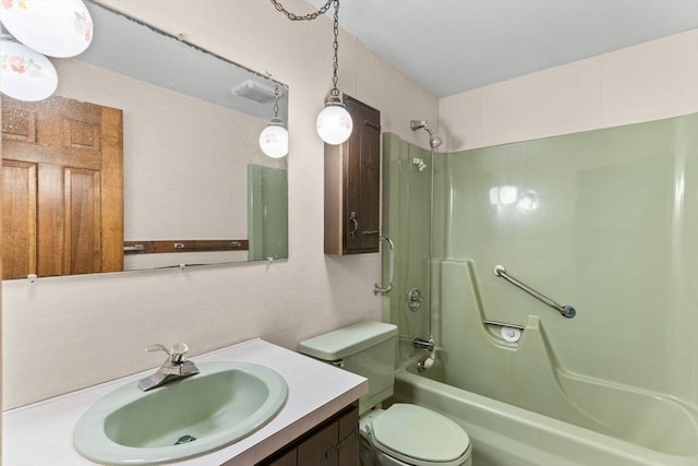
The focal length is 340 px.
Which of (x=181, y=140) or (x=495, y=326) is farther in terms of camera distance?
(x=495, y=326)

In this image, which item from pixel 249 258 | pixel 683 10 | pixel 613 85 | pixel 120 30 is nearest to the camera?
pixel 120 30

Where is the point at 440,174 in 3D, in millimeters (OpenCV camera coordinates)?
(706, -457, 2666)

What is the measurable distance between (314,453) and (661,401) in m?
2.04

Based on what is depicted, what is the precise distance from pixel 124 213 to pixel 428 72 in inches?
80.3

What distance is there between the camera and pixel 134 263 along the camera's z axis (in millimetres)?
1126

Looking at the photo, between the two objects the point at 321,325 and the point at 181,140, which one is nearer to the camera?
the point at 181,140

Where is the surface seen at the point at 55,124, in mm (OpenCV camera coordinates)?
(-823, -302, 962)

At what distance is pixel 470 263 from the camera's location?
2533 mm

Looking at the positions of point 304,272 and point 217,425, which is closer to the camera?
point 217,425

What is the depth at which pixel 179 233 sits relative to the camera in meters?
1.23

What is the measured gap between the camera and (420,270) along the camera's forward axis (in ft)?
8.09

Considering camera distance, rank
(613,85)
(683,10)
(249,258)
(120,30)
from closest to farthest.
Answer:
1. (120,30)
2. (249,258)
3. (683,10)
4. (613,85)

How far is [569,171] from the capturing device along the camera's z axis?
7.21 feet

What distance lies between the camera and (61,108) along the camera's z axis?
38.4 inches

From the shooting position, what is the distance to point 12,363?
917 mm

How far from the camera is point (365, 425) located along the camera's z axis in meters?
1.64

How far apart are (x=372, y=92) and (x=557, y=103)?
1.25 meters

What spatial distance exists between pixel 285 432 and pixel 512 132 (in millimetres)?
2383

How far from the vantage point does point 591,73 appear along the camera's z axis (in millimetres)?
2146

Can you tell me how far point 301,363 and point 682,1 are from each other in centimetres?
240

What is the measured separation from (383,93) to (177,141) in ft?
4.49

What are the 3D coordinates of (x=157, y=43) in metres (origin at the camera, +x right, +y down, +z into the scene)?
(-0.65, -0.65, 1.17)
